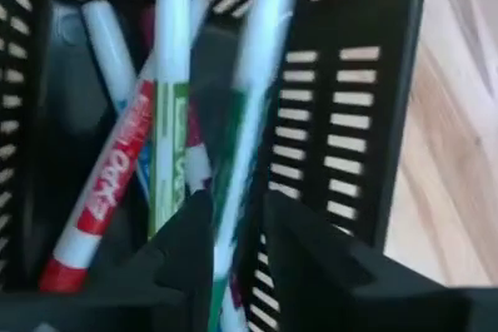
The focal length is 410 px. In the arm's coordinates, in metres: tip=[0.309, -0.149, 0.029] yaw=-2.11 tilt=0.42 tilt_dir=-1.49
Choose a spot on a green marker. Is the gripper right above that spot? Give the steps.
Green marker: at (254, 69)
Spot straight below the gripper: (217, 188)
Offset right in the image ≈ 0.010 m
Offset up in the image ≈ 0.036 m
Image right, in the arm's axes = (cos(yaw), sin(yaw)) = (cos(-2.11), sin(-2.11)) = (-0.513, -0.858)
Image up, in the arm's axes = (-sin(yaw), cos(yaw)) = (0.858, -0.513)
Move = offset right × image right + offset up × image up = 0.010 × (-0.513, -0.858) + 0.036 × (0.858, -0.513) = (0.026, -0.027) m
New position = tip + move = (0.309, -0.149) + (0.026, -0.027) = (0.335, -0.176) m
Distance to move = √(0.026² + (-0.027)²) = 0.037 m
Lined up (within 0.02 m)? 0.037 ≥ 0.02, so no
